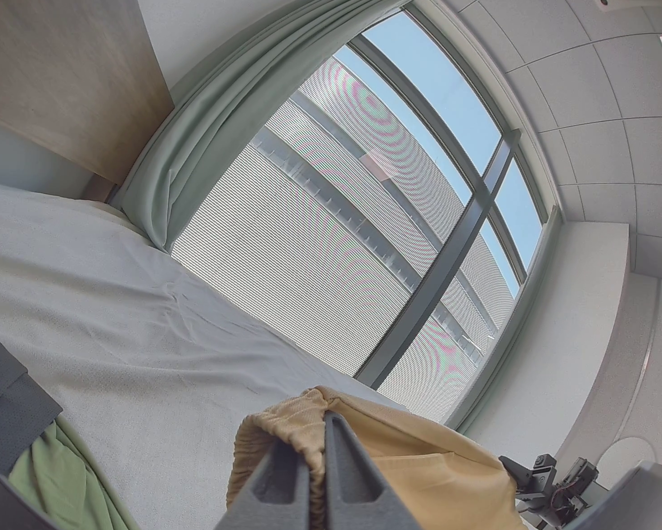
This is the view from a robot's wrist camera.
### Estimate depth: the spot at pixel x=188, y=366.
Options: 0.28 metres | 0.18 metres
0.28 metres

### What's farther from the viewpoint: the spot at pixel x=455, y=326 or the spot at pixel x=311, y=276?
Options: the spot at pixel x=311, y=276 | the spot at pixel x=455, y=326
the spot at pixel x=455, y=326

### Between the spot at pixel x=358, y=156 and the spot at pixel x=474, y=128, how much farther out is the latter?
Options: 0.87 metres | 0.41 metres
0.41 metres

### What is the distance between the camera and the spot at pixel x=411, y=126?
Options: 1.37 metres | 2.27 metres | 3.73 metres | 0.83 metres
1.37 metres

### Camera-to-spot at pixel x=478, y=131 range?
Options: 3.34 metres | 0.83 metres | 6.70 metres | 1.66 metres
1.66 metres

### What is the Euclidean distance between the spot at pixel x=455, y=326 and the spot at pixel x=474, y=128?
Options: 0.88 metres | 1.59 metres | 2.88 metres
1.59 metres

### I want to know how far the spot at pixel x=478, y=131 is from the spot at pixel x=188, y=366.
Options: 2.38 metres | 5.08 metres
2.38 metres

